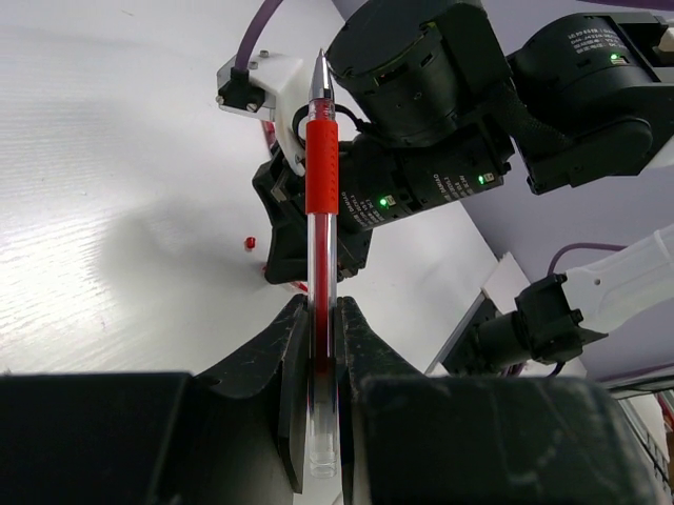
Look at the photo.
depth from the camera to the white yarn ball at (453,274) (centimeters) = not visible
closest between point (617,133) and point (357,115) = point (617,133)
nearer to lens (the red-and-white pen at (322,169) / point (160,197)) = red-and-white pen at (322,169)
